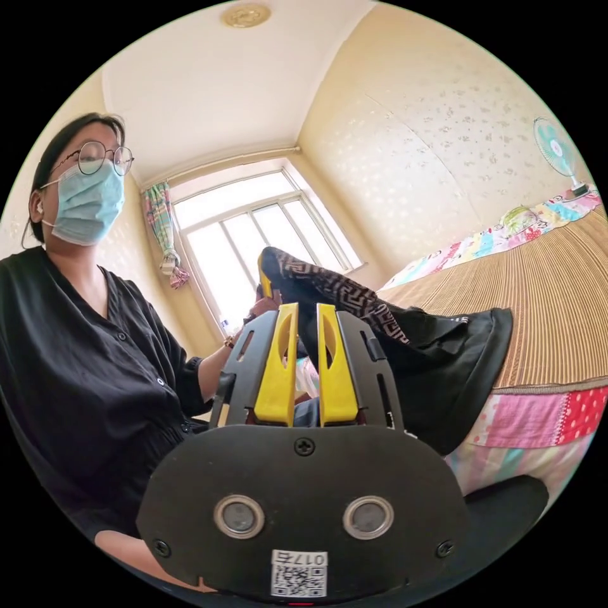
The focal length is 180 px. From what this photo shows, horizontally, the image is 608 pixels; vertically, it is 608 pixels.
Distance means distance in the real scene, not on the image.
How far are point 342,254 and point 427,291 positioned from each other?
1.658 meters

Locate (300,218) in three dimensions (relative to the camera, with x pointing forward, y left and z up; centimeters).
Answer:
(219.8, 4.0, 124.9)

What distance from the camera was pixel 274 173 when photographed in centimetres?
221.5

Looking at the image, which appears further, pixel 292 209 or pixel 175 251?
pixel 292 209

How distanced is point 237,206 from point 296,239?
0.880 metres

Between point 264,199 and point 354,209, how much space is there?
1180 millimetres

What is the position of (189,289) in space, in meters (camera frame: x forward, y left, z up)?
(1.472, 1.074, 0.205)

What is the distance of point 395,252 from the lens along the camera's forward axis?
1.853m

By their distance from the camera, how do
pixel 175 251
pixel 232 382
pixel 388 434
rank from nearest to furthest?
pixel 388 434, pixel 232 382, pixel 175 251

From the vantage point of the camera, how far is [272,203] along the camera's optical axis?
208.0 cm

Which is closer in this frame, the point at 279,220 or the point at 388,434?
the point at 388,434

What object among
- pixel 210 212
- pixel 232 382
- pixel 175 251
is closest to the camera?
pixel 232 382

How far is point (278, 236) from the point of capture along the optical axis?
2037 millimetres

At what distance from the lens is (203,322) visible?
1.502 meters

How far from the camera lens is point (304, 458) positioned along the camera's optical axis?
0.041m

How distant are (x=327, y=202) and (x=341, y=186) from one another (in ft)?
0.996

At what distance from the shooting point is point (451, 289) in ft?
1.786

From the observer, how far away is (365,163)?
1.500 metres

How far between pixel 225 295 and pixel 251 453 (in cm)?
187.3

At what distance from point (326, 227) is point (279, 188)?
2.970ft

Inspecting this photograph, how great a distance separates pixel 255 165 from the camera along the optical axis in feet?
6.373

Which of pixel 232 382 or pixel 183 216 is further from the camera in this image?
pixel 183 216

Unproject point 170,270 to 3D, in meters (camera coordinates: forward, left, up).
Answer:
(1.315, 1.203, 0.367)
